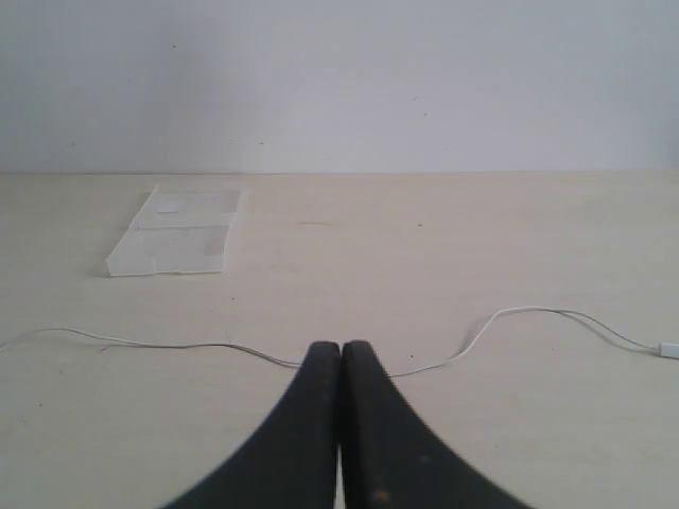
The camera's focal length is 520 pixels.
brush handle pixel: Not visible
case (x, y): (175,244)
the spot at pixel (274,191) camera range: 68cm
